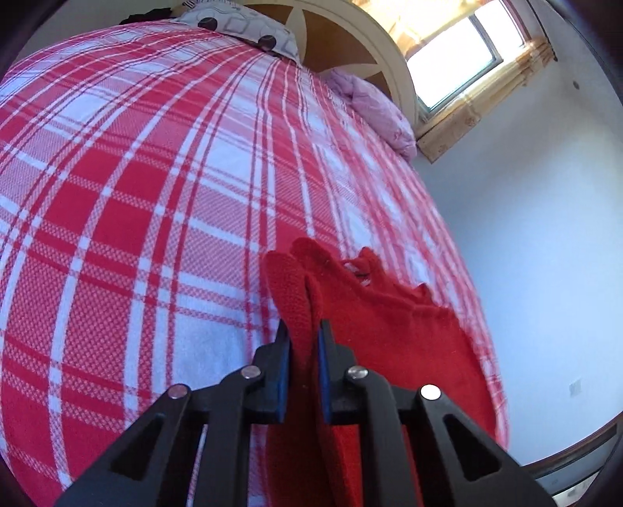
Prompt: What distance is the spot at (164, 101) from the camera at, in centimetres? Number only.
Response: 17.6

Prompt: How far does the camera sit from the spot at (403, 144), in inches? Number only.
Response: 42.2

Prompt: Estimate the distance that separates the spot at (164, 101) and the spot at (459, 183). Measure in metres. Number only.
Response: 2.223

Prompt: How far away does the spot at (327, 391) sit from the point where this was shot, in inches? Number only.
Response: 2.6

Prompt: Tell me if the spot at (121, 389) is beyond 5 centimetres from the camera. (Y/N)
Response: Y.

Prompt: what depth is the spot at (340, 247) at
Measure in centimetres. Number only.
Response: 23.1

